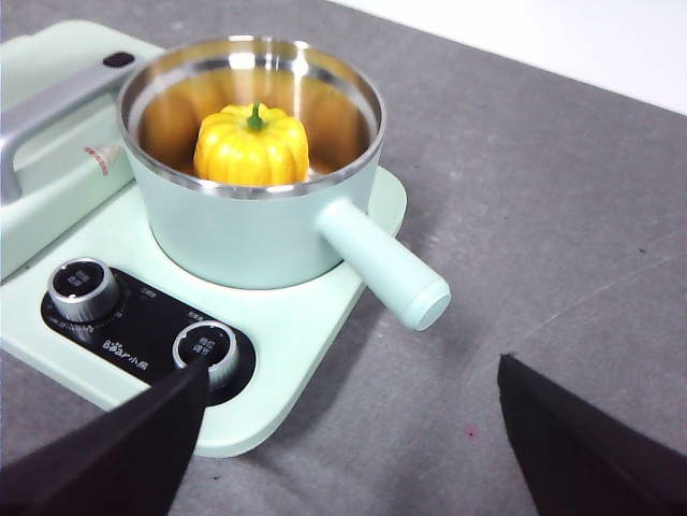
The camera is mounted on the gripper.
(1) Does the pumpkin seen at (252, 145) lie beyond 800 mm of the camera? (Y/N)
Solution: N
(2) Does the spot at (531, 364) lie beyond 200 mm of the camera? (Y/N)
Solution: Y
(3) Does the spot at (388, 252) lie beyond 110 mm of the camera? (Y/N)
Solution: Y
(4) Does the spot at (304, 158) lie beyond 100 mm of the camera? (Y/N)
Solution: Y
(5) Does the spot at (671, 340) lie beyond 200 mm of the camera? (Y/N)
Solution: Y
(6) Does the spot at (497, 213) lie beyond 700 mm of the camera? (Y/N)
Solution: N
